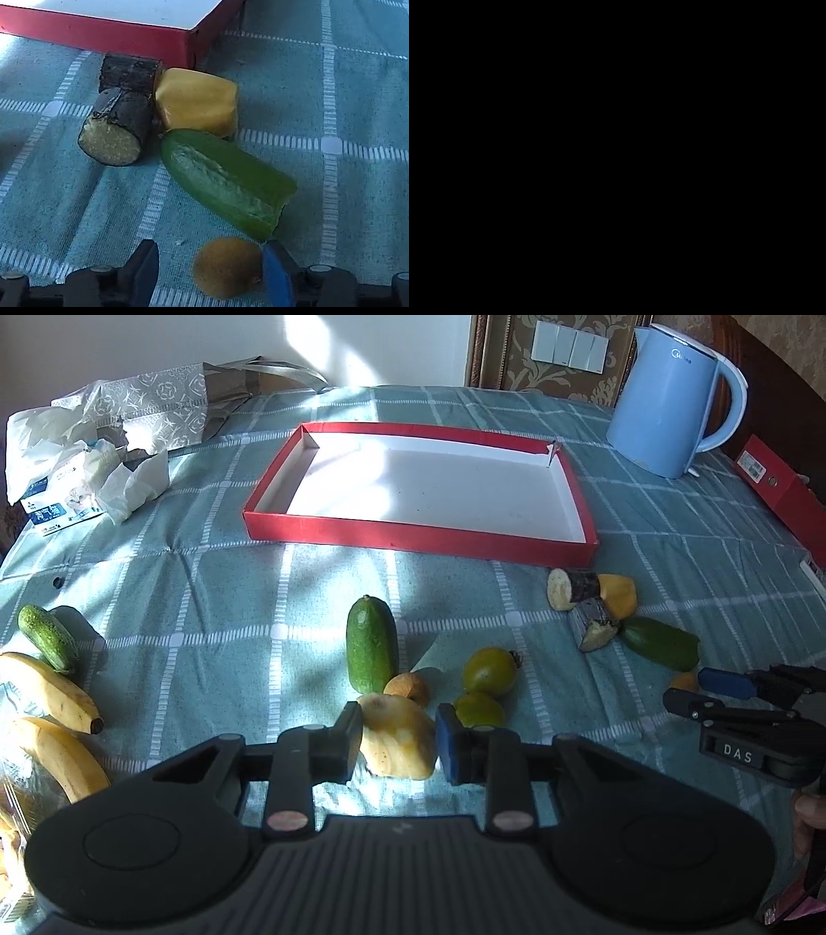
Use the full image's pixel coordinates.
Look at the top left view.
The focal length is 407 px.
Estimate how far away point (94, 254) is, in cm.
18.7
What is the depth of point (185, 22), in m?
0.31
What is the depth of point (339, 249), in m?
0.19
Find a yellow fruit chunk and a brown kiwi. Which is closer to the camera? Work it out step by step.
Yellow fruit chunk: at (198, 101), depth: about 22.6 cm
Brown kiwi: at (227, 267), depth: about 16.3 cm
Compare the depths: 16.3 < 22.6
Closer to the camera: brown kiwi
